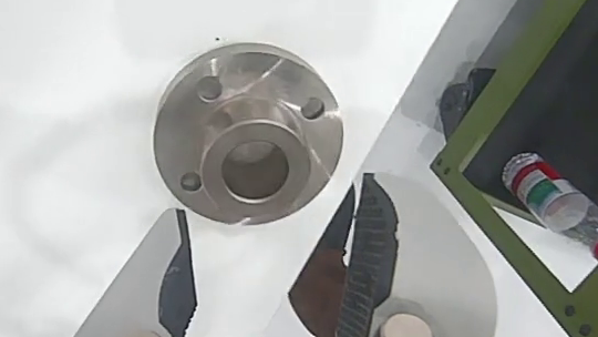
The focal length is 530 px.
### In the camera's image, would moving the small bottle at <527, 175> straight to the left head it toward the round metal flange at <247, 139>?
Yes.

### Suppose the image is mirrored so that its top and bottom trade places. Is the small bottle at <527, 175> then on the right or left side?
Right.

